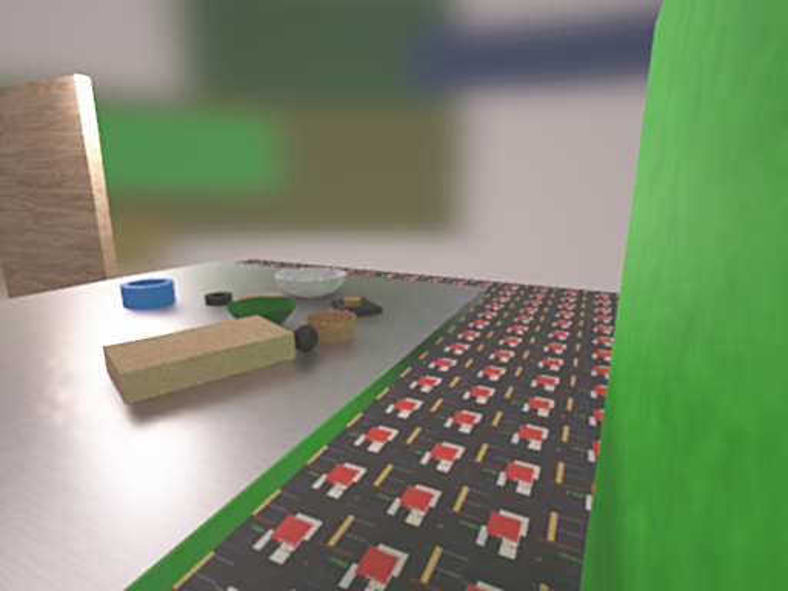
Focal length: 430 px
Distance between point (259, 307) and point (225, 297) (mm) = 145 mm
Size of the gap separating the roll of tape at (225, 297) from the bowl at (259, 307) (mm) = 132 mm
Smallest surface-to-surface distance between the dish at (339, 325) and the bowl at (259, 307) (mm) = 40 mm
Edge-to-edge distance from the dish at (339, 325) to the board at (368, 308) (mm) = 63 mm
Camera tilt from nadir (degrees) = 76 degrees
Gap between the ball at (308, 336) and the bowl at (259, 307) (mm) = 84 mm
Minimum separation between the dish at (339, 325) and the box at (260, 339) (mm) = 57 mm
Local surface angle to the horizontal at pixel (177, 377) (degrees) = 90 degrees
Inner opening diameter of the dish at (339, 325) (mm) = 84 mm
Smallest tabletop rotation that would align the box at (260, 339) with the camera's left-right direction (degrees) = 42 degrees
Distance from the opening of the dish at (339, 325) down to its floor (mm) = 32 mm
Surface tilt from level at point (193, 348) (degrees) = 1 degree
